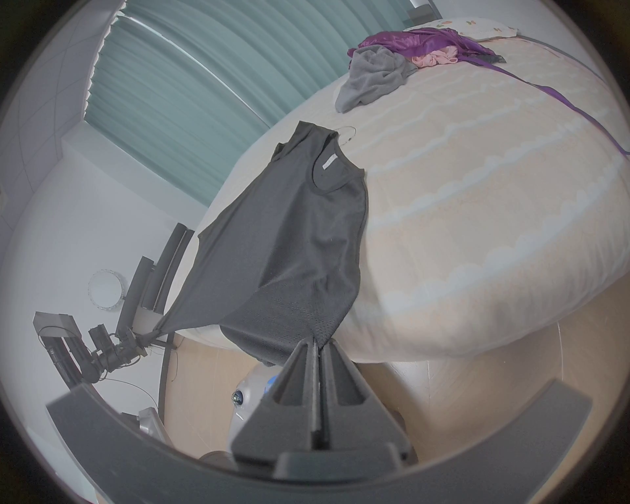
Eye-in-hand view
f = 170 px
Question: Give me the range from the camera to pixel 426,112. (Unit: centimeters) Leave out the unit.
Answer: 17.9

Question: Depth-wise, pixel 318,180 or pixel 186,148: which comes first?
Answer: pixel 318,180

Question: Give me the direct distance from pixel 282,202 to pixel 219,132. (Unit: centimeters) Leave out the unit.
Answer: 191.3

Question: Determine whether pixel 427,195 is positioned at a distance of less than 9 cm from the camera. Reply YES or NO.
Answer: NO

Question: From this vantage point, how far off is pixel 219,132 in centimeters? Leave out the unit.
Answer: 143.0

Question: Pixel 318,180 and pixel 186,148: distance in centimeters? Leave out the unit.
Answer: 231.2

